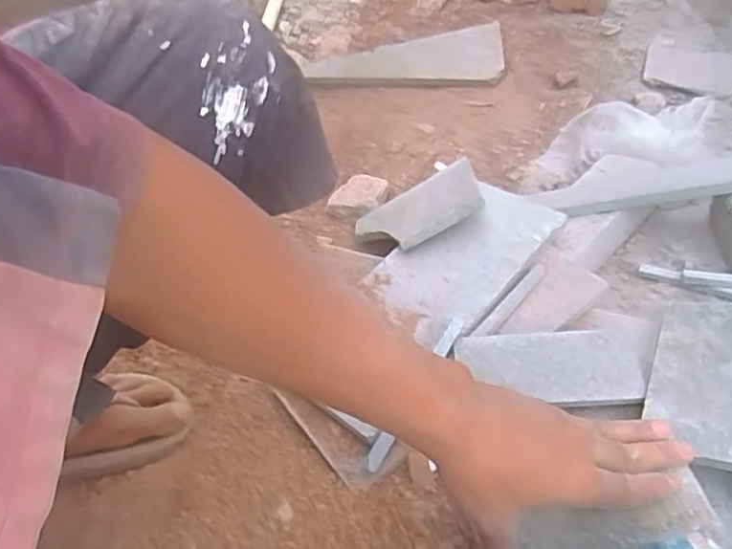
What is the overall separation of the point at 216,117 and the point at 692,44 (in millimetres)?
805

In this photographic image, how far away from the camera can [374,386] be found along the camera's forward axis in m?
0.338

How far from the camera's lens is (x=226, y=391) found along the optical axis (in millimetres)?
632

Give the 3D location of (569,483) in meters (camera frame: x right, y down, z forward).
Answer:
(0.121, 0.125, 0.378)

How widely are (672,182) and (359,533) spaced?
1.480ft

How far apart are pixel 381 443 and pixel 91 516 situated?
24.5 centimetres

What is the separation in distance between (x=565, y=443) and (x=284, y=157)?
244 millimetres

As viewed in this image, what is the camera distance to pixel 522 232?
0.629 metres

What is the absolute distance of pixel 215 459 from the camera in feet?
1.904

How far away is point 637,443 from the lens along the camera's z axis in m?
0.424

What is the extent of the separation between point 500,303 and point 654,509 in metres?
0.224

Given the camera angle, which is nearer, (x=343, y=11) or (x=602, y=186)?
(x=602, y=186)

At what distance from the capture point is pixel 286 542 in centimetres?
49.3

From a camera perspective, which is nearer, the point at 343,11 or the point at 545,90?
the point at 545,90

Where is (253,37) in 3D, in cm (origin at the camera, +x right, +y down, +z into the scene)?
(-6.1, -12.8, 34.4)

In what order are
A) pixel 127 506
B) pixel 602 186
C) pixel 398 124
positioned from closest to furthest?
pixel 127 506 < pixel 602 186 < pixel 398 124

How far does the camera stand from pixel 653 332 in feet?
1.812

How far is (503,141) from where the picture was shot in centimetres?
83.6

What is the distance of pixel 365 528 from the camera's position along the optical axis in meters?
0.497

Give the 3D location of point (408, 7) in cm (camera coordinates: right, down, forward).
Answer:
(6.7, -42.5, 100.8)

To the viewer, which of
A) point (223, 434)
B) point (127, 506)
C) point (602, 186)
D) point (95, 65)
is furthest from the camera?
point (602, 186)

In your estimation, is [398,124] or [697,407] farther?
[398,124]

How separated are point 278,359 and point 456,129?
611 mm
